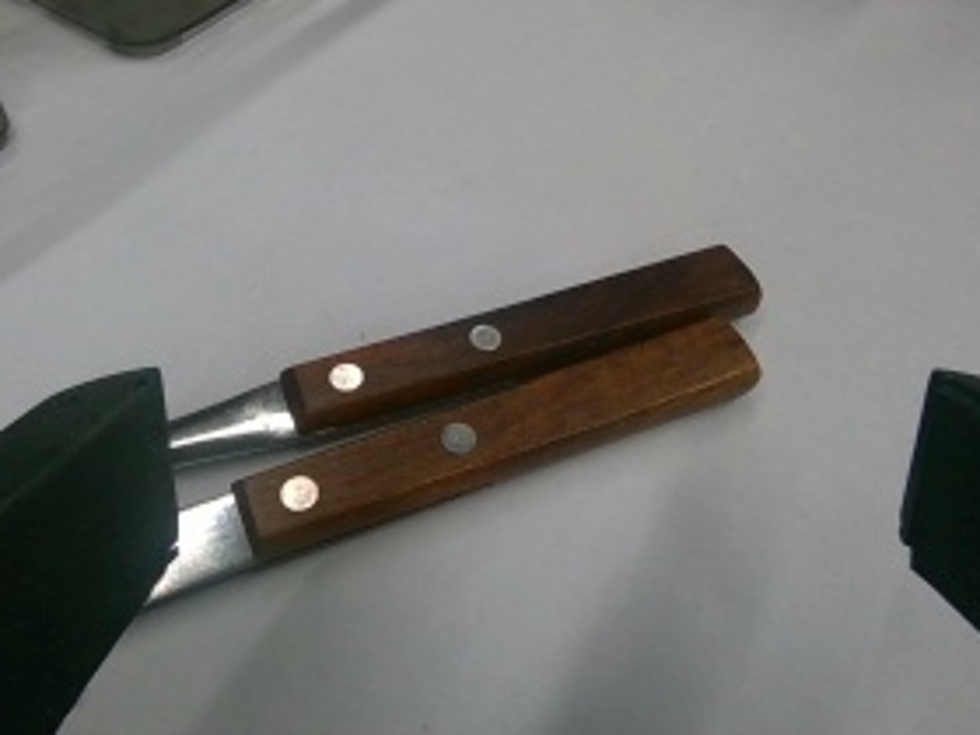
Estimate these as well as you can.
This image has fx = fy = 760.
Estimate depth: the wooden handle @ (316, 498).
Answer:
12.2cm
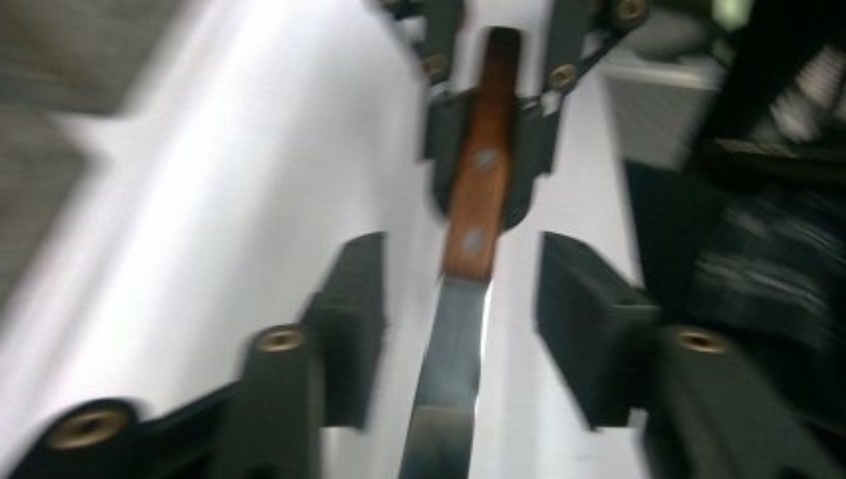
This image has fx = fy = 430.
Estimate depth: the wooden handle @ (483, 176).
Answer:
12.6cm
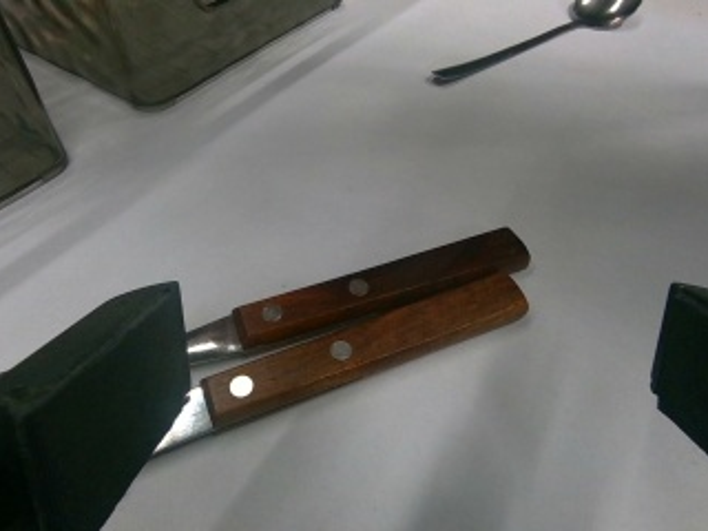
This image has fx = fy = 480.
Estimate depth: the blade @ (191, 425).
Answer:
12.1cm
